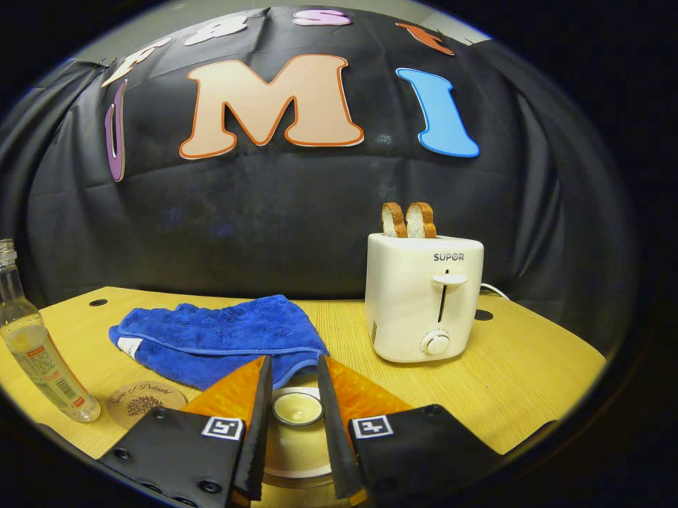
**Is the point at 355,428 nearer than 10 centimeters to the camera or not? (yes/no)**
yes

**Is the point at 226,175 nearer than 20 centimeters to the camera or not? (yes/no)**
no

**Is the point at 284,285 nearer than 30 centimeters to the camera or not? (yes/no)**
no

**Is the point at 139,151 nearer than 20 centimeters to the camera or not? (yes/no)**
no

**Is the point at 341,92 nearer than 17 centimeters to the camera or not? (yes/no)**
no

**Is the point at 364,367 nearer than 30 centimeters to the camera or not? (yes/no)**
yes

